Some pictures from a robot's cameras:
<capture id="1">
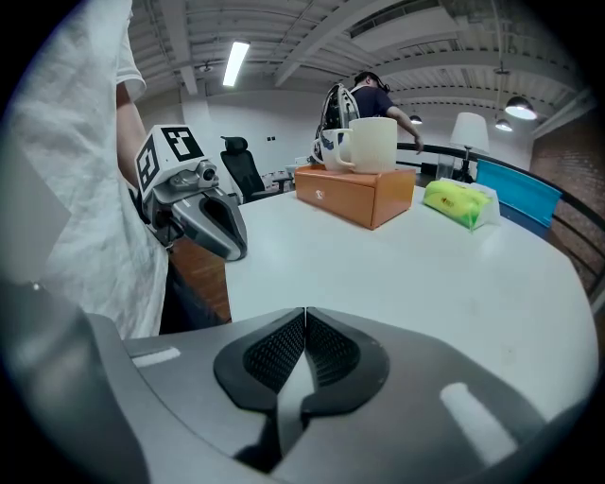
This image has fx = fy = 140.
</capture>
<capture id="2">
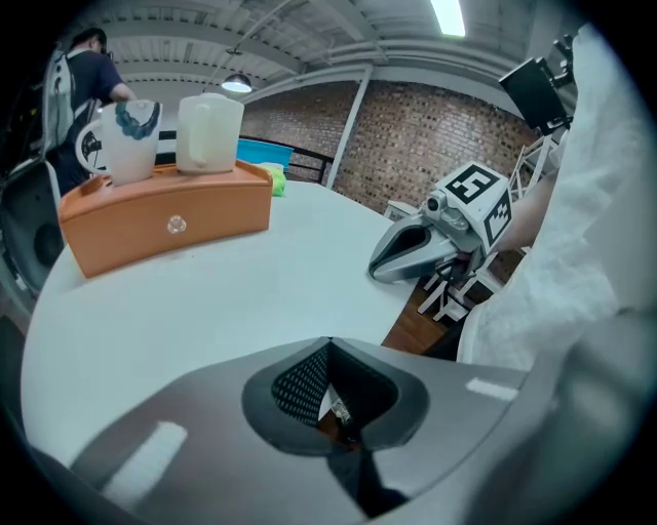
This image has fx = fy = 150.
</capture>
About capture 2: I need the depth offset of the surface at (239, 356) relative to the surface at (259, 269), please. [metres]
-0.072 m.
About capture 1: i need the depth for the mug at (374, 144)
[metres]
0.197 m.
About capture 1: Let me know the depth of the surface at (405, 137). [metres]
3.574 m.
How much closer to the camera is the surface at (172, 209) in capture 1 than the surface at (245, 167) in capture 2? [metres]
0.087 m.
